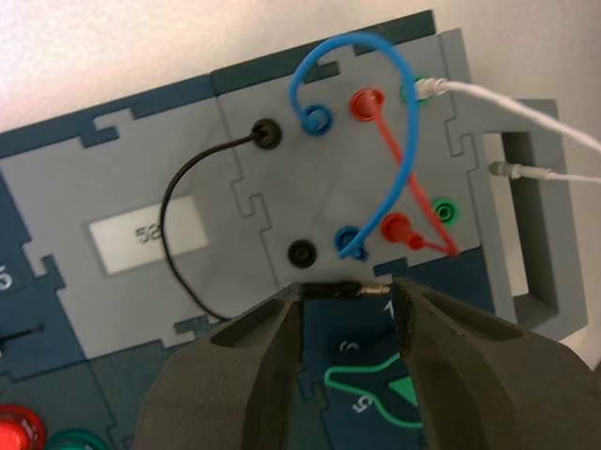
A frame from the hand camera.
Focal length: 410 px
<question>Find the depth of pixel 55,146. Answer in mm. Reply in plain English.</question>
<answer>Along the camera's viewing axis, pixel 55,146 is 180 mm out.</answer>
<question>Depth to the green socket at pixel 446,210, please. Answer in mm. Reply in plain English.</question>
<answer>The camera is separated from the green socket at pixel 446,210 by 187 mm.</answer>
<question>I want to know how far the bare black socket is from the camera. Answer in mm. Reply in plain English.</question>
<answer>The bare black socket lies at roughly 190 mm from the camera.</answer>
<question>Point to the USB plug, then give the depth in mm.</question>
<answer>I can't tell, because I don't see any USB plug.</answer>
